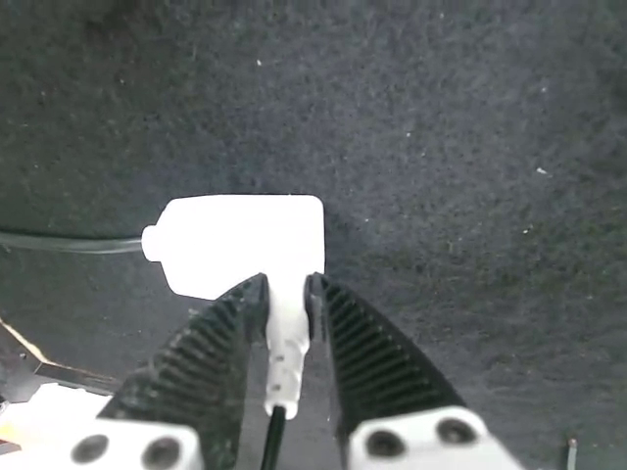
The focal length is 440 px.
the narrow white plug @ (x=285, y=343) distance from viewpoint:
5 in.
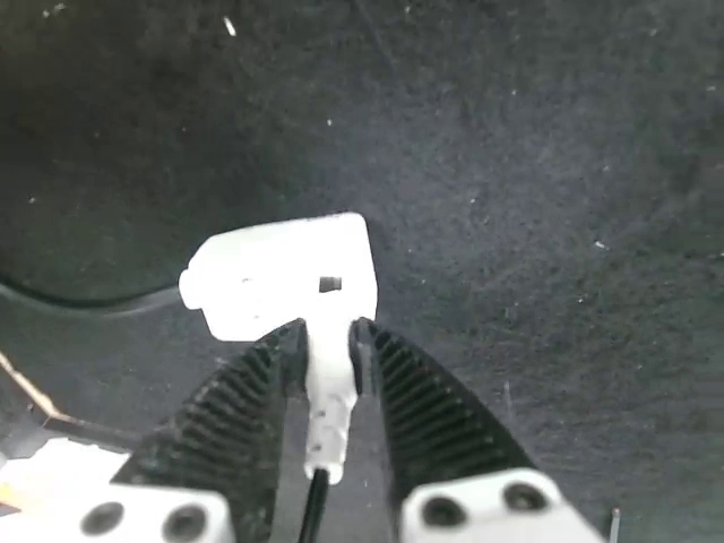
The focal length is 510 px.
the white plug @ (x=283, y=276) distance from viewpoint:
5 in.
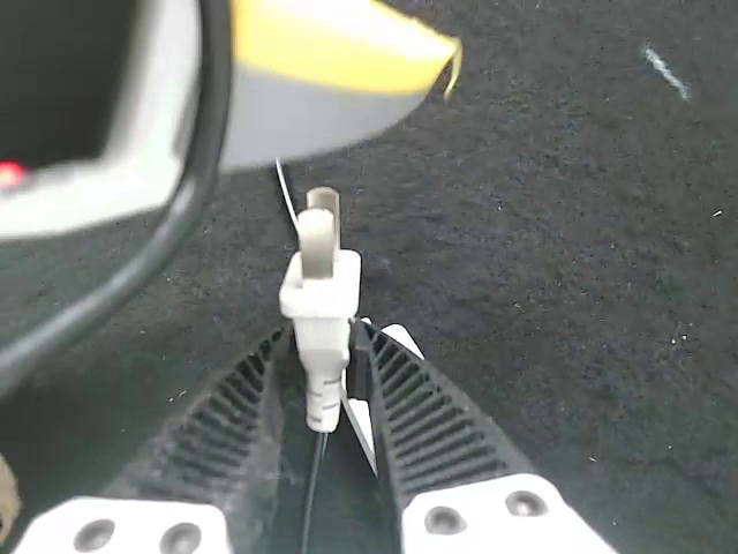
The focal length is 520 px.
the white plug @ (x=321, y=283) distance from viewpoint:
4 in.
